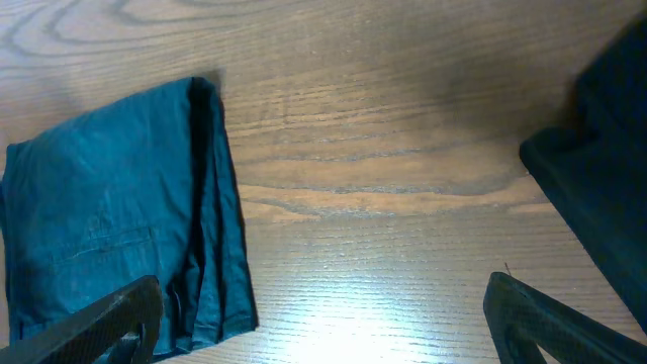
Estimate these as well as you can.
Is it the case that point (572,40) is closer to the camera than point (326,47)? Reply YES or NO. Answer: YES
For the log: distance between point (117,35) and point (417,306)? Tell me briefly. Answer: ~42.1 cm
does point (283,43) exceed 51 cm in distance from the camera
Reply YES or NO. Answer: NO
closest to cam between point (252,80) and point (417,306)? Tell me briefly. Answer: It looks like point (417,306) is nearer.
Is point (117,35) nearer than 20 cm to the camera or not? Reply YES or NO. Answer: NO
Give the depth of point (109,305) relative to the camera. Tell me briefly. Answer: About 7.3 cm from the camera.
